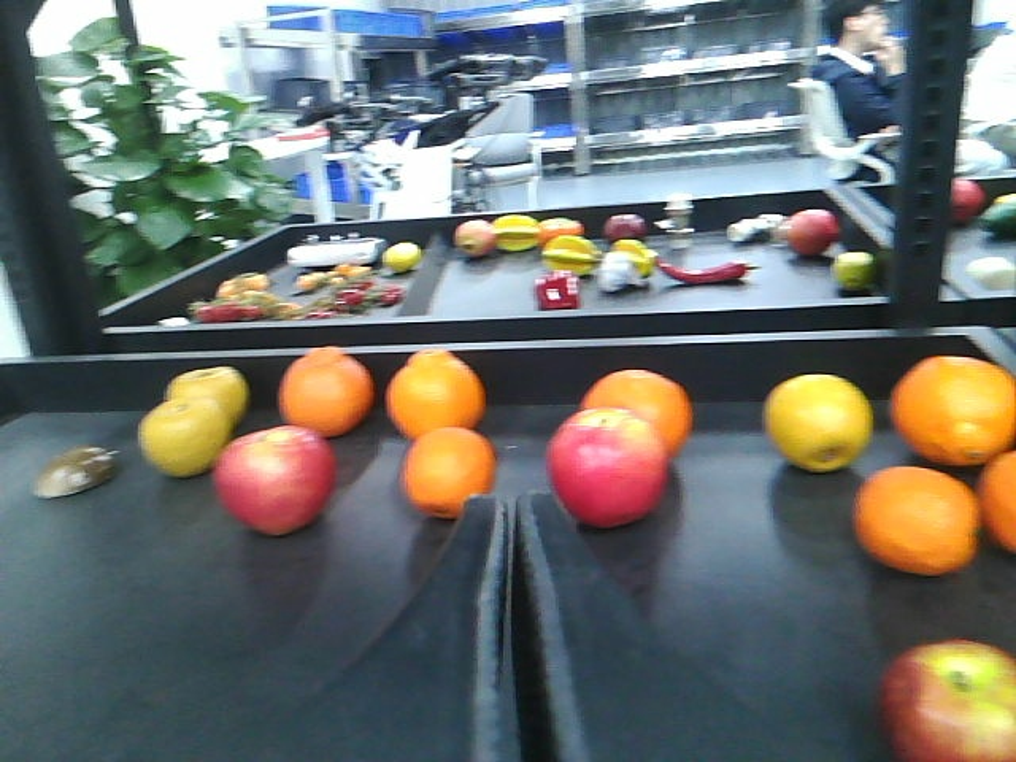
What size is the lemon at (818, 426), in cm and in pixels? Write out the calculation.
Real size: about 8.7 cm
Opposite edges: (818, 373), (818, 472)
Size in pixels = 472 - 373 = 99 px
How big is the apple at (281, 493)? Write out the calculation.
Real size: about 9.0 cm
Opposite edges: (261, 431), (294, 531)
Size in pixels = sqrt((294 - 261)^2 + (531 - 431)^2) = 105 px
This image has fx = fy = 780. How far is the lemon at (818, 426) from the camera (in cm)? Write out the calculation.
Depth = focal length * real size / size in pixels = 780 * 8.7 / 99 = 68.5 cm
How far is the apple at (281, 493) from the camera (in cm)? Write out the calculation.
Depth = focal length * real size / size in pixels = 780 * 9.0 / 105 = 66.9 cm
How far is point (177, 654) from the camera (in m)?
0.56
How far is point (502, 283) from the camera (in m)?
1.41
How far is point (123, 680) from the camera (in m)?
0.54
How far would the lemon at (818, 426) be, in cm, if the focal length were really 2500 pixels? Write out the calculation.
Depth = focal length * real size / size in pixels = 2500 * 8.7 / 99 = 219.7 cm
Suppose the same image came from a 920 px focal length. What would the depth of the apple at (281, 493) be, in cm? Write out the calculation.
Depth = focal length * real size / size in pixels = 920 * 9.0 / 105 = 78.9 cm
